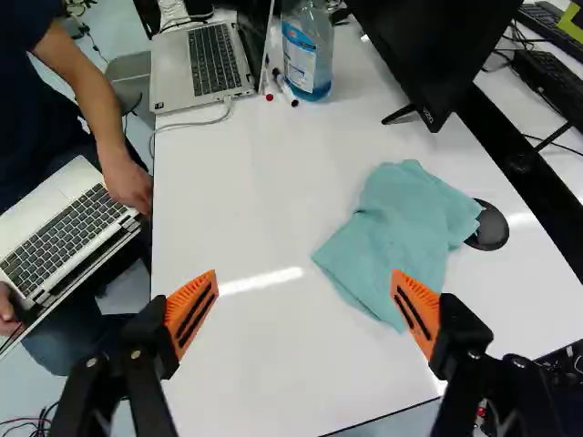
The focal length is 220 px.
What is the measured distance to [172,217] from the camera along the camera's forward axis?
35.9cm

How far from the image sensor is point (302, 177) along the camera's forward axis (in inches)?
15.12

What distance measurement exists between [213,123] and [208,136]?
0.116 ft

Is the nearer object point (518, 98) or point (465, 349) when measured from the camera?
point (465, 349)

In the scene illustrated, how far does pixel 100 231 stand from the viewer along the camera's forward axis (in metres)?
0.50

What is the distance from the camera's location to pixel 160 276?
1.049 feet

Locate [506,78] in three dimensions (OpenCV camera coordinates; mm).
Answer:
(464, -333, 470)

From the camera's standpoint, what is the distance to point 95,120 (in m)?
0.49

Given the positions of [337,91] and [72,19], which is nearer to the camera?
[337,91]

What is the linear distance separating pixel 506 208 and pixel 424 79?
252mm

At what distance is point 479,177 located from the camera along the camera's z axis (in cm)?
37.4

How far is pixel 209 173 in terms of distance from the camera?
0.39 meters

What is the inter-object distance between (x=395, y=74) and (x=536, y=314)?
459 millimetres

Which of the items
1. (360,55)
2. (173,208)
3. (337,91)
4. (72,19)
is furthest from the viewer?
(72,19)

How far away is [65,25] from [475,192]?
3612 mm

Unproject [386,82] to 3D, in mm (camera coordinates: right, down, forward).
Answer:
(193, -323, 480)

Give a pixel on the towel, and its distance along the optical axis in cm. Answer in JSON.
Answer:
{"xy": [401, 245], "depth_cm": 30.8}

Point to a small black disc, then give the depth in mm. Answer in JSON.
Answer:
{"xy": [489, 226], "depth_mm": 336}

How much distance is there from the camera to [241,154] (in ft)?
1.34
